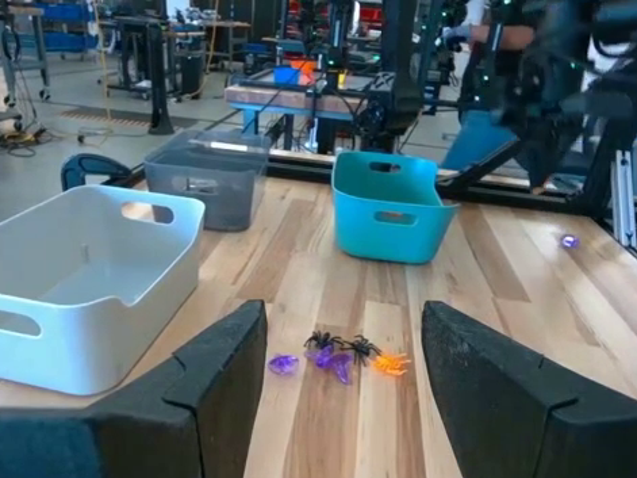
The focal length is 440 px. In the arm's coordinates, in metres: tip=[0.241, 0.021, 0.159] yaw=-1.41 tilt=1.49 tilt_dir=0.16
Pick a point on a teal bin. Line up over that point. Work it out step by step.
Teal bin: pixel (394, 217)
Going straight down, the gripper lands: below the image
Offset right in the image ≈ 0.094 m
Offset up in the image ≈ 0.391 m
Image right, in the arm's axes = (cos(yaw), sin(yaw)) = (cos(-1.41), sin(-1.41)) = (0.160, -0.987)
Image up, in the arm's axes = (-sin(yaw), cos(yaw)) = (0.987, 0.160)
Move = offset right × image right + offset up × image up = 0.094 × (0.160, -0.987) + 0.391 × (0.987, 0.160) = (0.401, -0.030) m
Target = tip + move = (0.241, 0.021) + (0.401, -0.030) = (0.642, -0.009) m
Distance to move = √(0.401² + (-0.030)²) = 0.402 m
Lined up before the move (within 0.02 m)? 0.402 ≥ 0.02, so no
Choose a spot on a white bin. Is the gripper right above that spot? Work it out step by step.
White bin: pixel (57, 291)
Going straight down, the gripper lands: below the image
Offset right in the image ≈ -0.237 m
Offset up in the image ≈ 0.259 m
Image right, in the arm's axes = (cos(yaw), sin(yaw)) = (cos(-1.41), sin(-1.41)) = (0.160, -0.987)
Image up, in the arm's axes = (-sin(yaw), cos(yaw)) = (0.987, 0.160)
Move = offset right × image right + offset up × image up = -0.237 × (0.160, -0.987) + 0.259 × (0.987, 0.160) = (0.218, 0.275) m
Target = tip + move = (0.241, 0.021) + (0.218, 0.275) = (0.459, 0.296) m
Distance to move = √(0.218² + 0.275²) = 0.351 m
Lined up (within 0.02 m)? 0.351 ≥ 0.02, so no
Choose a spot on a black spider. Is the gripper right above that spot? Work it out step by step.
Black spider: pixel (361, 345)
Going straight down, the gripper lands: below the image
Offset right in the image ≈ 0.044 m
Offset up in the image ≈ 0.214 m
Image right, in the arm's axes = (cos(yaw), sin(yaw)) = (cos(-1.41), sin(-1.41)) = (0.160, -0.987)
Image up, in the arm's axes = (-sin(yaw), cos(yaw)) = (0.987, 0.160)
Move = offset right × image right + offset up × image up = 0.044 × (0.160, -0.987) + 0.214 × (0.987, 0.160) = (0.218, -0.009) m
Target = tip + move = (0.241, 0.021) + (0.218, -0.009) = (0.459, 0.012) m
Distance to move = √(0.218² + (-0.009)²) = 0.218 m
Lined up (within 0.02 m)? 0.218 ≥ 0.02, so no
